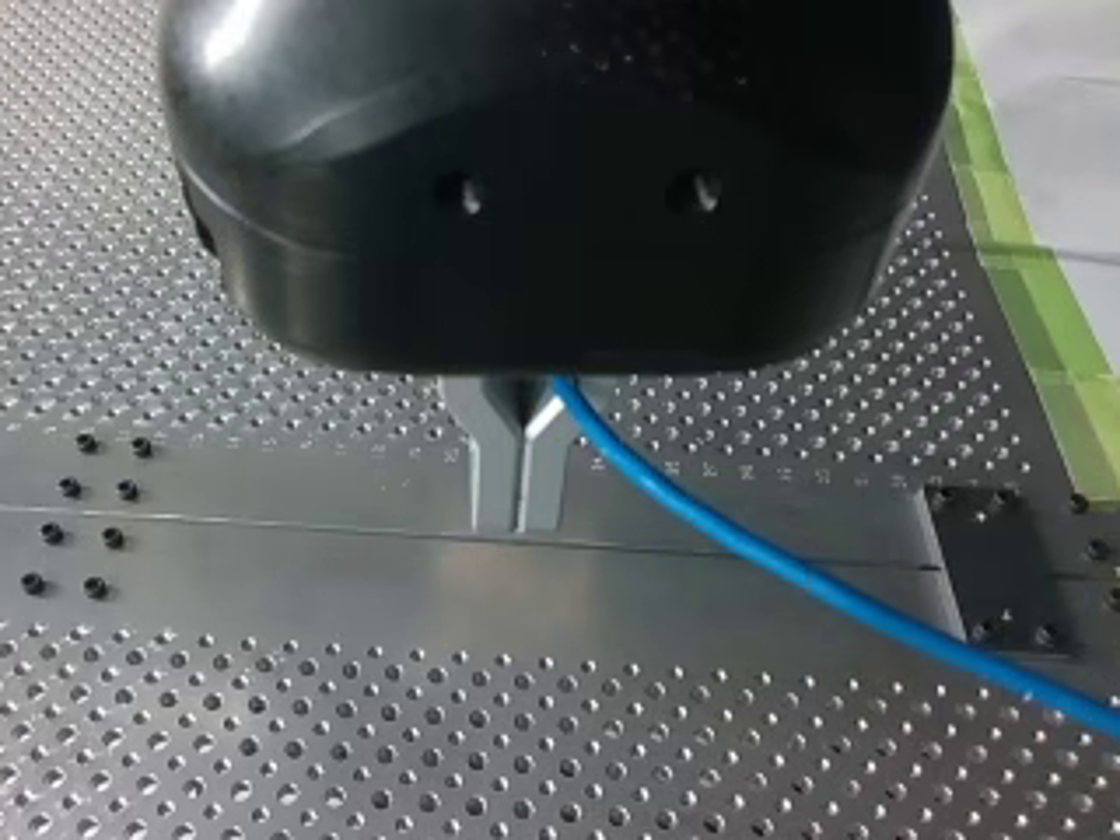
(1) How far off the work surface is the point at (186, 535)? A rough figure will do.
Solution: 0 cm.
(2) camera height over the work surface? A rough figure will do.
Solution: 44 cm.
